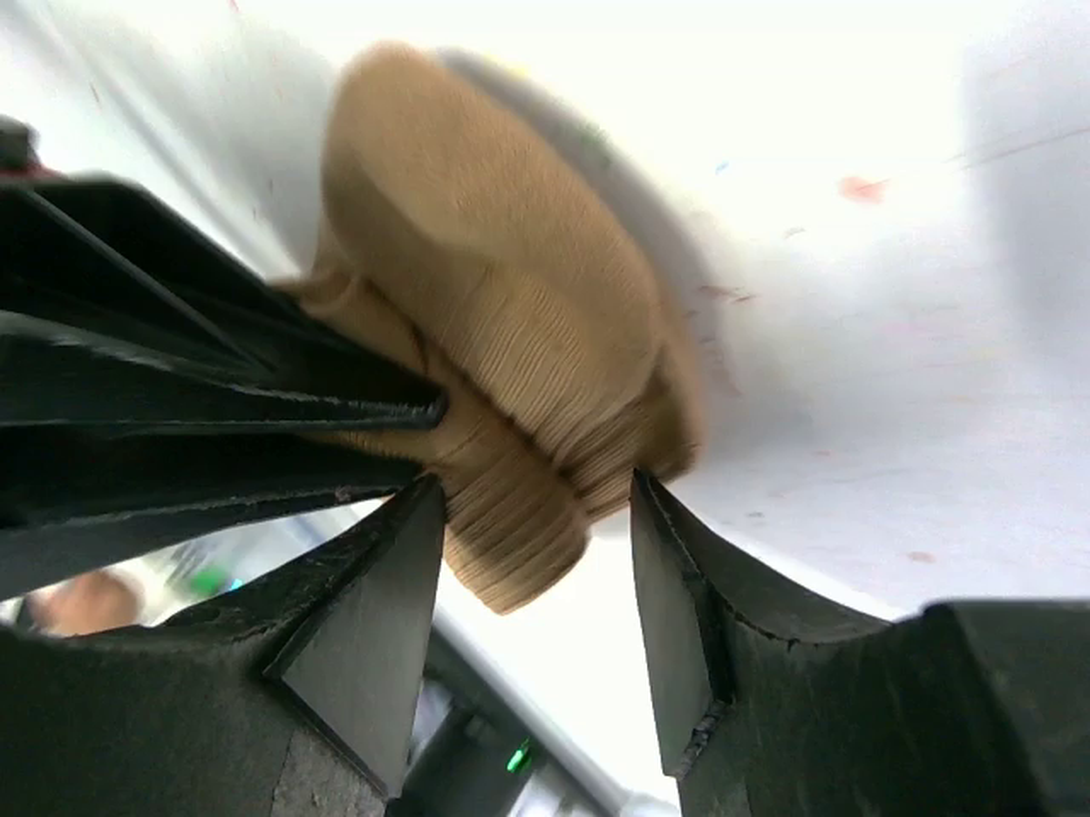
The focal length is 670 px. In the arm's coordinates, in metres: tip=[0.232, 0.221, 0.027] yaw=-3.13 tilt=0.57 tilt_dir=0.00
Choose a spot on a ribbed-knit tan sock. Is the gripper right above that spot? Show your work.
Ribbed-knit tan sock: pixel (418, 188)
Where the gripper would land: (535, 488)
Offset right in the image ≈ -0.018 m
Offset up in the image ≈ 0.069 m
Image right, in the arm's axes = (cos(yaw), sin(yaw)) = (cos(-3.13), sin(-3.13)) = (-1.000, -0.012)
Image up, in the arm's axes = (-sin(yaw), cos(yaw)) = (0.012, -1.000)
Move = offset right * image right + offset up * image up = -0.018 * (-1.000, -0.012) + 0.069 * (0.012, -1.000) = (0.019, -0.069) m
Goal = tip + move = (0.232, 0.221) + (0.019, -0.069) = (0.251, 0.152) m
Length of the move = sqrt(0.019^2 + (-0.069)^2) = 0.072 m
Lined up (within 0.02 m)? 0.072 >= 0.02, so no
